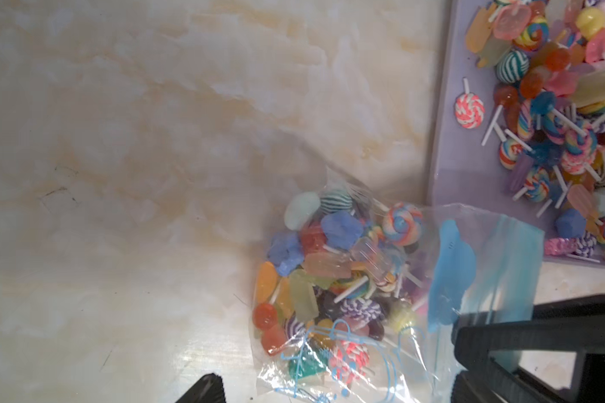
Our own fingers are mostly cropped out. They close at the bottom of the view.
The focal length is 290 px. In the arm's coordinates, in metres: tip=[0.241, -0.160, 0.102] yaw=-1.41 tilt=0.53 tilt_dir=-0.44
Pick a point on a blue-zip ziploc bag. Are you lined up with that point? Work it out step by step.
Blue-zip ziploc bag: pixel (387, 372)
Spot straight below the gripper: (297, 326)
Error right in the image: about 0.047 m
Error up in the image: about -0.025 m
Image right, in the arm's axes = (cos(yaw), sin(yaw)) = (cos(-1.41), sin(-1.41)) = (0.160, -0.987)
Image up, in the arm's axes = (-sin(yaw), cos(yaw)) = (0.987, 0.160)
Move = error right * image right + error up * image up = 0.047 * (0.160, -0.987) + (-0.025) * (0.987, 0.160) = (-0.017, -0.050) m
Goal = tip + move = (0.241, -0.160) + (-0.017, -0.050) = (0.224, -0.210) m
Length of the move = sqrt((-0.017)^2 + (-0.050)^2) = 0.053 m
Lined up (within 0.02 m)? 0.053 >= 0.02, so no
